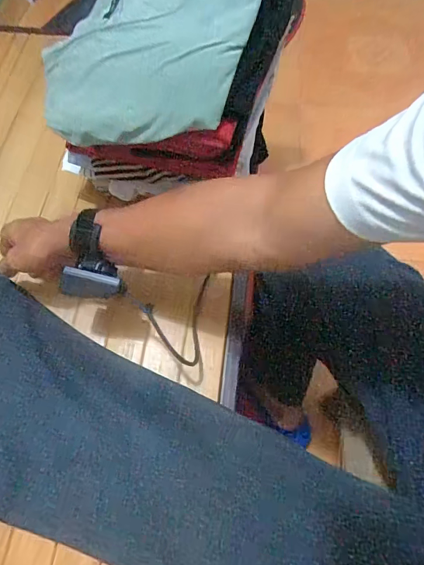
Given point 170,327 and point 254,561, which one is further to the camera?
point 170,327

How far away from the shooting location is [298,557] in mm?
419

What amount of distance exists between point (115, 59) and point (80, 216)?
0.172m

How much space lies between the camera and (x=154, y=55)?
0.395 meters

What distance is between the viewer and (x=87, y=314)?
20.25 inches

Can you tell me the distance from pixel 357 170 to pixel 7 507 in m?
0.463

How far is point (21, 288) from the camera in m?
0.525

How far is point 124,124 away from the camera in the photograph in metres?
0.399

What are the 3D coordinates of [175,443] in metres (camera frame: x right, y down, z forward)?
(-0.043, 0.180, 0.466)

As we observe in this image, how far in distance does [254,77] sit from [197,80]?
0.541 feet

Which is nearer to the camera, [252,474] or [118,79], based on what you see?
[118,79]

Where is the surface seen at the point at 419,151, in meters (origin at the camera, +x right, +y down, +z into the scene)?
(0.121, -0.078, 0.243)

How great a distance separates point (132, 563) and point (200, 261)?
1.004ft

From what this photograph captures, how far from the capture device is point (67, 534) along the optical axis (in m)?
0.416

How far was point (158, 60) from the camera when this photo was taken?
0.393m

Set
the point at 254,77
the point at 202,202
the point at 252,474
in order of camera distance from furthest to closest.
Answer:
1. the point at 254,77
2. the point at 252,474
3. the point at 202,202

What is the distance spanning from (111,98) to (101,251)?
16.1 cm

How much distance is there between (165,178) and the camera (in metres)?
0.488

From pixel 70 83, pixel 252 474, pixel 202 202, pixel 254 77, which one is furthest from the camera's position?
pixel 254 77

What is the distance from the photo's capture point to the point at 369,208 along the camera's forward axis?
266 mm

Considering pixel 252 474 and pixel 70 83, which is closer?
pixel 70 83

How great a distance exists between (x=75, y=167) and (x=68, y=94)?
12.9cm

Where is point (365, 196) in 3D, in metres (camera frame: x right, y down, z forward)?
(0.098, -0.056, 0.263)
